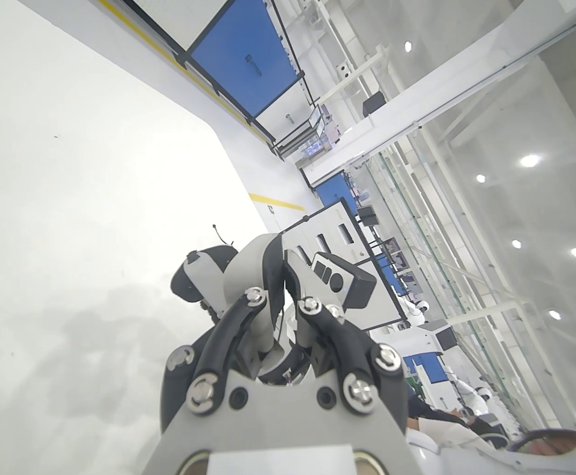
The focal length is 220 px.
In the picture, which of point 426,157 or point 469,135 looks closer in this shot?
point 469,135

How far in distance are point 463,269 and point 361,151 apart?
123.78 inches

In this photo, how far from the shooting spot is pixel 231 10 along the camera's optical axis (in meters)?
1.83

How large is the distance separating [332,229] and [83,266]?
3.345 feet

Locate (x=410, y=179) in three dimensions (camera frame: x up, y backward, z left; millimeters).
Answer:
(1199, -4435, -2537)

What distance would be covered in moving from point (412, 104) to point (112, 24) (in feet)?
10.71

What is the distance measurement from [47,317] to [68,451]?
0.10 meters

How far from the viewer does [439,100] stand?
2692 mm

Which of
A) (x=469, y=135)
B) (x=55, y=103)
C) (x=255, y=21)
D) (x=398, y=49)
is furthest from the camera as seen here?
(x=398, y=49)

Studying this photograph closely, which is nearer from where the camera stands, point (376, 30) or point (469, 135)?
point (469, 135)

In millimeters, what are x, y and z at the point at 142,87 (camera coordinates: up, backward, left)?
(298, -424, 291)

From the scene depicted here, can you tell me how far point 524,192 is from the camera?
278.0 cm

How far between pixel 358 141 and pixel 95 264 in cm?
378.9

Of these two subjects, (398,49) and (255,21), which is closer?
(255,21)

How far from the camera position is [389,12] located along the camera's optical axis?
11.808 feet

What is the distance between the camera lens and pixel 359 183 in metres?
4.78

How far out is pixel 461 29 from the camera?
2636 millimetres

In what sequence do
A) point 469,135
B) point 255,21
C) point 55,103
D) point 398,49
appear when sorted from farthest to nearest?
point 398,49
point 469,135
point 255,21
point 55,103

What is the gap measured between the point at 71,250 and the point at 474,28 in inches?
160.54

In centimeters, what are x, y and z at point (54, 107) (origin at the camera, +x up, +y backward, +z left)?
(16.0, -25.3, 28.9)

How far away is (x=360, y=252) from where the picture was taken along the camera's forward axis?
1.08 m

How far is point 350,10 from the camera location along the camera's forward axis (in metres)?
4.06

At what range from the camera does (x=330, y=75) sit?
165.25 inches
